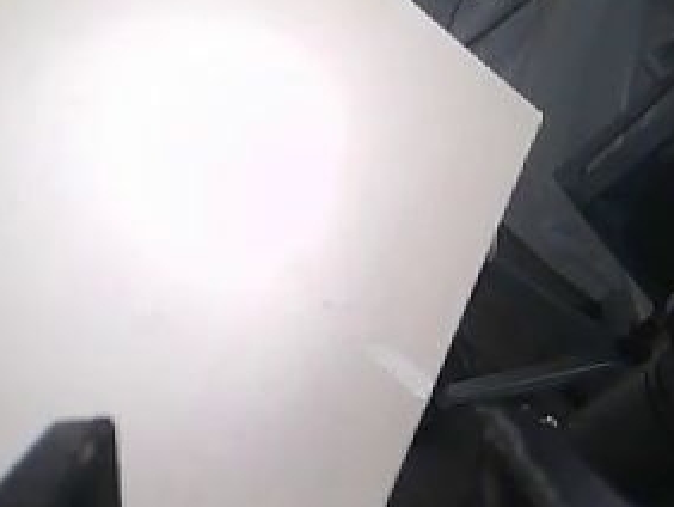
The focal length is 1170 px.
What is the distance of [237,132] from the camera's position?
26.03 inches

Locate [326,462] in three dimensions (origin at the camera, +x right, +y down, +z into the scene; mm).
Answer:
(-5, 95, 541)

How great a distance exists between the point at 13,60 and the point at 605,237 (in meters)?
1.23

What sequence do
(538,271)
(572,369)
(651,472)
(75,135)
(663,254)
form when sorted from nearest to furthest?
(651,472), (75,135), (663,254), (572,369), (538,271)

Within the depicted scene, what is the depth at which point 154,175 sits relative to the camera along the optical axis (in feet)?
1.94

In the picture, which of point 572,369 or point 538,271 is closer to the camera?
point 572,369

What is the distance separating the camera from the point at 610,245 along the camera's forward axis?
66.04 inches

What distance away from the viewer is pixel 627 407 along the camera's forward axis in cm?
53.5

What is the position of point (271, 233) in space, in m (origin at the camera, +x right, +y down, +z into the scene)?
(-0.035, -0.011, 0.621)

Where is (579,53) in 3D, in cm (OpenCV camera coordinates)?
(39.9, -33.0, 194.7)

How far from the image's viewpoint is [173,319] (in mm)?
537

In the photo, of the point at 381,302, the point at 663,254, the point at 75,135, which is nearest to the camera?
the point at 75,135

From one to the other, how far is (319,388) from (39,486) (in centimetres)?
47.1

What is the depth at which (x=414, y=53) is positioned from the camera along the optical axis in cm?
86.1

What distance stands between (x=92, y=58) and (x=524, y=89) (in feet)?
4.82

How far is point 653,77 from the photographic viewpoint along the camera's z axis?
5.870 ft

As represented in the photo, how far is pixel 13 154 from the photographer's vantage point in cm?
54.0

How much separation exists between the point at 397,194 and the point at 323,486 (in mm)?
241

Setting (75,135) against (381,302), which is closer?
(75,135)

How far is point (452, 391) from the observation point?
1.78 metres

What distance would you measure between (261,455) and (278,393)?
39 mm

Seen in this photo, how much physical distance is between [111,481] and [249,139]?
55.8 centimetres
